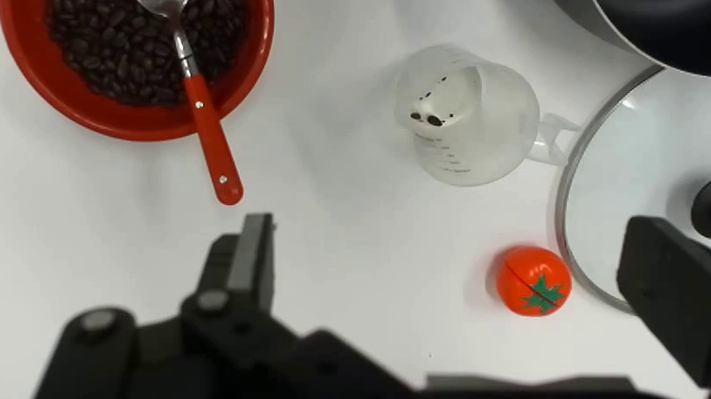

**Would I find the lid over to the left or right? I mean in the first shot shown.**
right

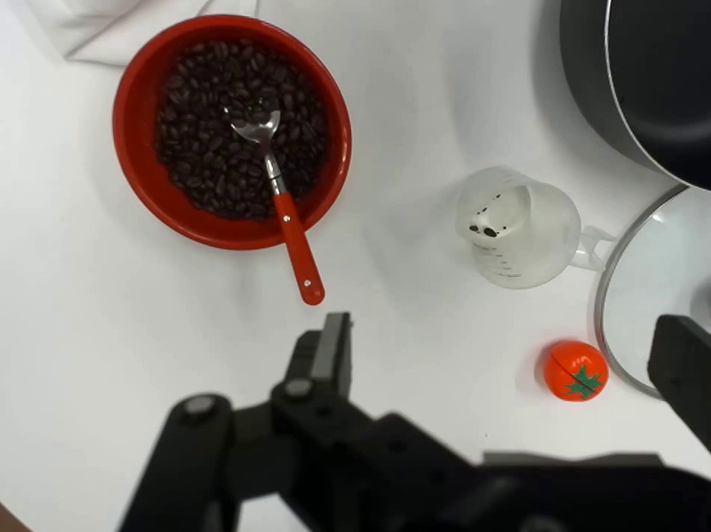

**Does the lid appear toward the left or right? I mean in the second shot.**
right

